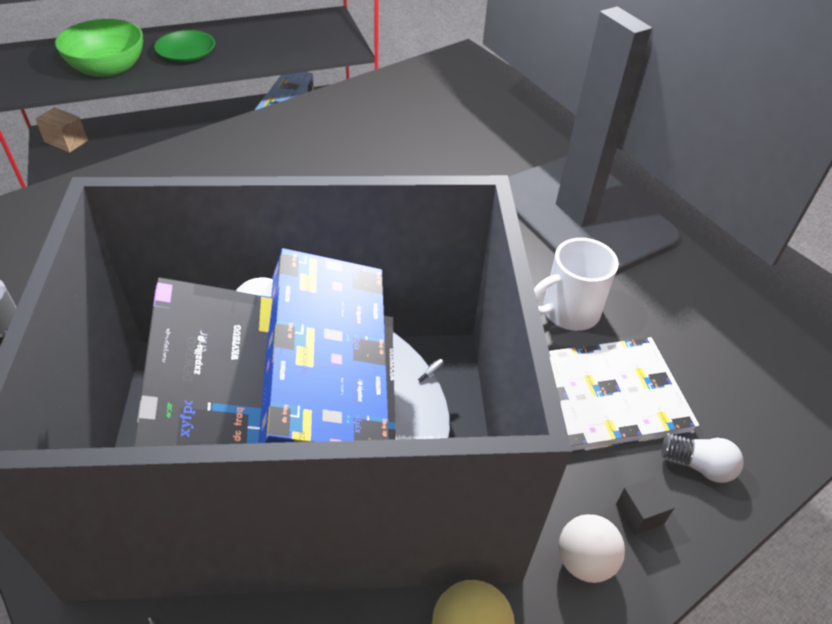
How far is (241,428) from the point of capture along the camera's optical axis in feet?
1.808

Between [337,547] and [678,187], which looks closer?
[337,547]

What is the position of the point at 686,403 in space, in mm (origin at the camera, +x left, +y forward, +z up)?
(-288, 765, -97)

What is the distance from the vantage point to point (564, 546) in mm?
627

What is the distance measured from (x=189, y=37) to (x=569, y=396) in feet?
3.703

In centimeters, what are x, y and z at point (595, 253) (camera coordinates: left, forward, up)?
(-20.9, 84.0, 6.8)

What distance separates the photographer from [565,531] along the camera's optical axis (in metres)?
0.634

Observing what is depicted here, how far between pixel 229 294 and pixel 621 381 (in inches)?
16.92

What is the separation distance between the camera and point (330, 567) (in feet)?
1.957

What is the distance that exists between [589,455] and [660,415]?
90mm

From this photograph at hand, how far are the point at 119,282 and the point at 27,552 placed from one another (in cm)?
28.5

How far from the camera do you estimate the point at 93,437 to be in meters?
0.659

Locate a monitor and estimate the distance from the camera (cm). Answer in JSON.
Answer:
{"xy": [674, 114], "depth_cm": 78.5}

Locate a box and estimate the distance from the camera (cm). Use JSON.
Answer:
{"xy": [324, 353], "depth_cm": 55.7}

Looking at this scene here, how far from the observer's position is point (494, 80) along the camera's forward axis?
48.07 inches

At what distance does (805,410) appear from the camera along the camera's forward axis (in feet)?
2.566

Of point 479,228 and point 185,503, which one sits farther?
point 479,228

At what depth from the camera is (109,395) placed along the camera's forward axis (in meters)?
0.702
